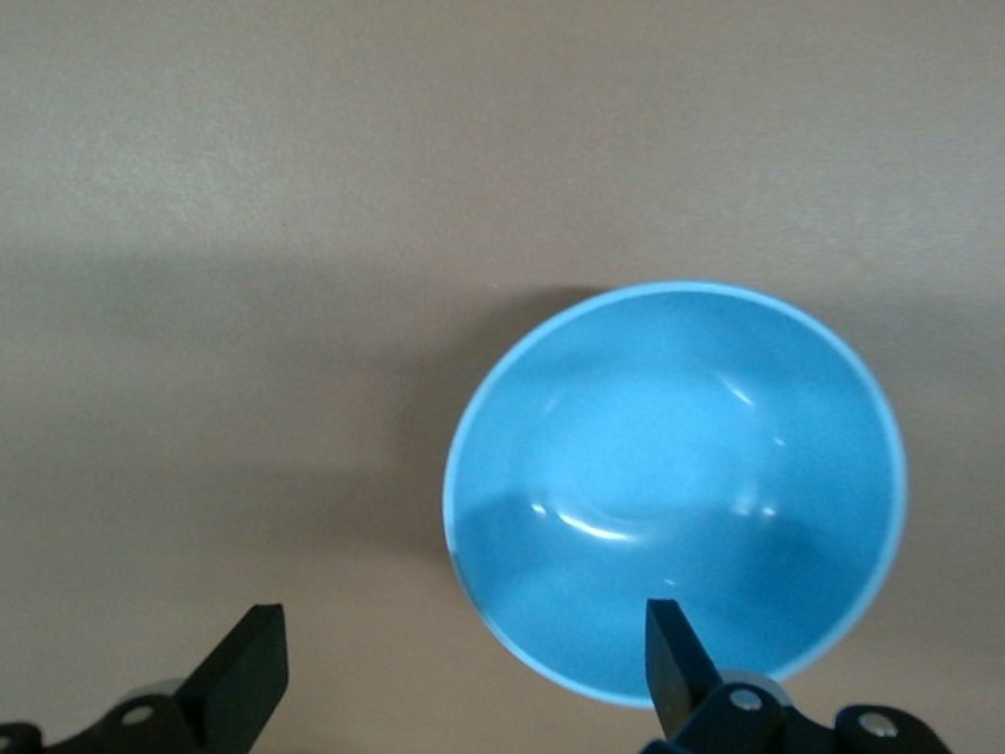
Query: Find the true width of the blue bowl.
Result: The physical width of the blue bowl comes out to 5.3 inches.
